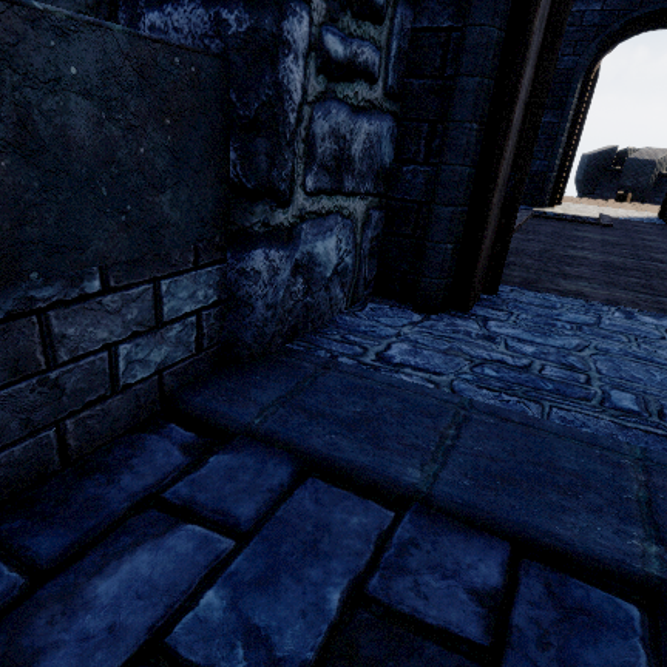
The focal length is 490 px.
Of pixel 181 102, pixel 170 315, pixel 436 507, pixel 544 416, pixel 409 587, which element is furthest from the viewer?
pixel 544 416

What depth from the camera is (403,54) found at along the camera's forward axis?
2.51 m

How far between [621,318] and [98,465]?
2950 millimetres

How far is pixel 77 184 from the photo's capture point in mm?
1153

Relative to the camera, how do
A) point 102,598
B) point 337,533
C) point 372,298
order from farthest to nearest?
point 372,298, point 337,533, point 102,598

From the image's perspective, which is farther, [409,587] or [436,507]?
[436,507]

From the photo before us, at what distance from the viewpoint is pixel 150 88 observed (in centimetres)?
129

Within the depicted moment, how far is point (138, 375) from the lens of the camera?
1.47 metres

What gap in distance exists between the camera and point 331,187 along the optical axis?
2129 millimetres

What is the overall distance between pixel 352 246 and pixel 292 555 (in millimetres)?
1707

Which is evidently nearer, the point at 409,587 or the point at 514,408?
the point at 409,587

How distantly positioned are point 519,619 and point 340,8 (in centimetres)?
197

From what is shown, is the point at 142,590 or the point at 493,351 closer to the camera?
the point at 142,590

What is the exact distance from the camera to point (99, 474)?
127cm

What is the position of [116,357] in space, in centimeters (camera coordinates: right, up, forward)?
(-62, -7, 138)

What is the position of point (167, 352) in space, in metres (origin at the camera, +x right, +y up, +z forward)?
(-0.54, -0.07, 1.57)

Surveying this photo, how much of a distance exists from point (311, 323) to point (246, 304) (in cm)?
51

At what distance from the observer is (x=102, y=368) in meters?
1.34

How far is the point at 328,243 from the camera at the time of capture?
2.23m

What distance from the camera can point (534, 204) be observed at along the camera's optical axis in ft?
30.1

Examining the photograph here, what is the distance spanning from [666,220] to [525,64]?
25.0ft

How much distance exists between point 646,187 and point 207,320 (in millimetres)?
27940

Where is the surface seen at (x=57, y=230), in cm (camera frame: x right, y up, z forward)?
(-63, 23, 113)
